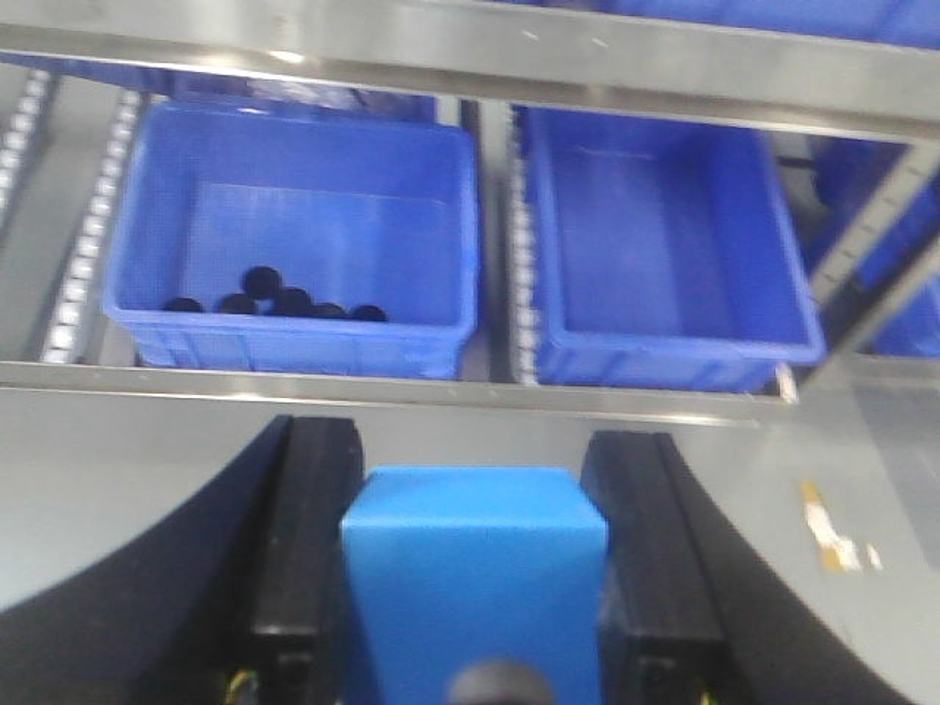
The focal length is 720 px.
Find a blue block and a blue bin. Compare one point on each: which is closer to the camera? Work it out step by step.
Blue block: pixel (475, 564), depth ≈ 9.3 cm
Blue bin: pixel (354, 204), depth ≈ 102.4 cm
Compare the depths: 9.3 < 102.4
Closer: blue block
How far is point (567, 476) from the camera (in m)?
0.113
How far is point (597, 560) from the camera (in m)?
0.093
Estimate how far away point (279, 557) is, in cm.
8.7
